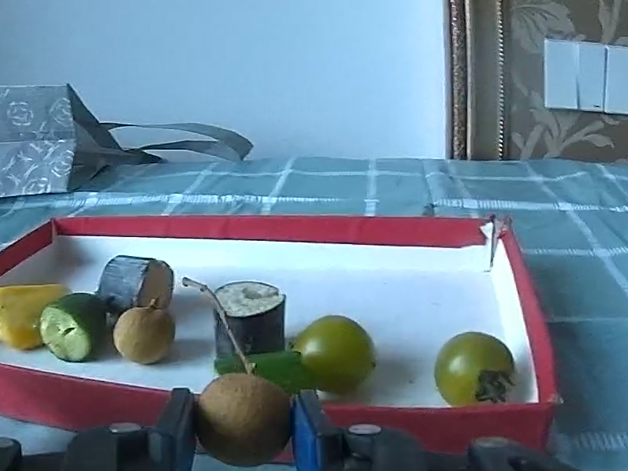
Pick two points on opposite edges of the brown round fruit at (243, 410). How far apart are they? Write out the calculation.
Real size ≈ 2.1 cm
Edges: (243, 373), (243, 465)
Size in the image = 465 - 373 = 92 px
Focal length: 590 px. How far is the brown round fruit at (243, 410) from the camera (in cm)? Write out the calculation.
Distance = focal length × real size / size in the image = 590 × 2.1 / 92 = 13.5 cm
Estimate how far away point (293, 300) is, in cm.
34.1
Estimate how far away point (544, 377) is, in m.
0.204
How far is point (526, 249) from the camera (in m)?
0.395
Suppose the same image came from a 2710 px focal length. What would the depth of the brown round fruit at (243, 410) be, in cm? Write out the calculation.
Distance = focal length × real size / size in the image = 2710 × 2.1 / 92 = 61.9 cm
